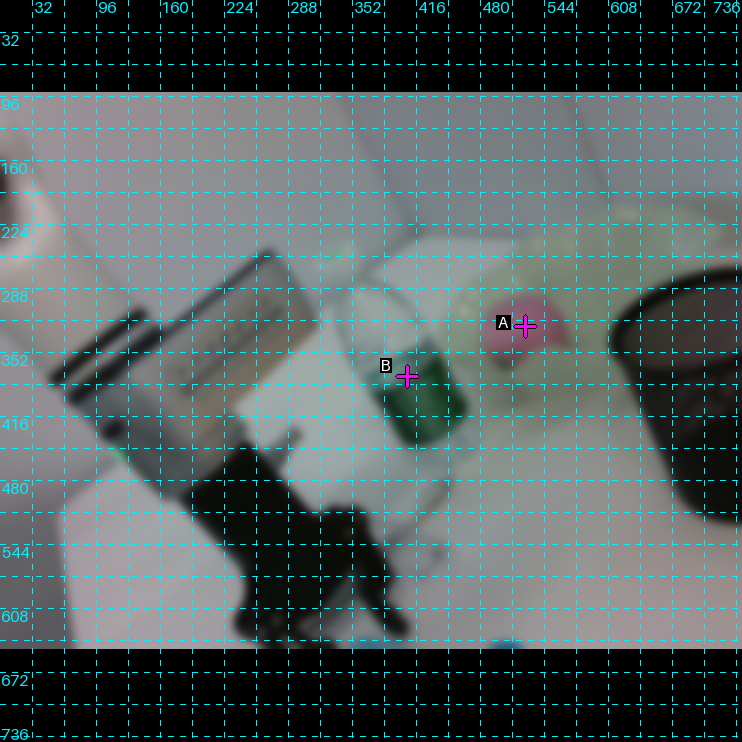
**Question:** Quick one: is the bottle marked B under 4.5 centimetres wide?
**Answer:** no

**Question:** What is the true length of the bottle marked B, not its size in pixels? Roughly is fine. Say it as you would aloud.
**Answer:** eighteen centimetres

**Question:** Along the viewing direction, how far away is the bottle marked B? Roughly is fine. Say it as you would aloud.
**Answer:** forty-nine centimetres

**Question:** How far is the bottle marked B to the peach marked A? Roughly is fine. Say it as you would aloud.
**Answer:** eleven centimetres

